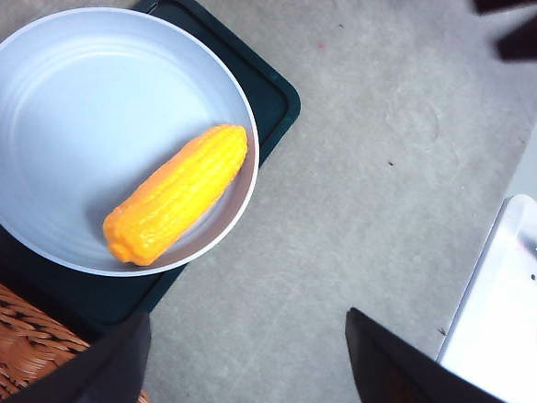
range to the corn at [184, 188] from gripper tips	17.4 centimetres
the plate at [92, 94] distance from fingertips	26.9 centimetres
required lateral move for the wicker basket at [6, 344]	Left
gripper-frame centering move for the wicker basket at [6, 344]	13.9 centimetres to the left, 7.8 centimetres down
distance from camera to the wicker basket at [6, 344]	23.9 centimetres
